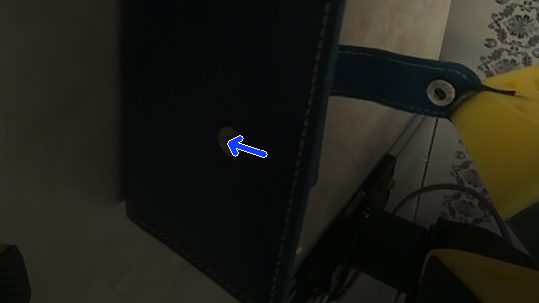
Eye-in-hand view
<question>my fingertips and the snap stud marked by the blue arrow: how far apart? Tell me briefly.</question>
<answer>Around 53 mm, I'd say.</answer>
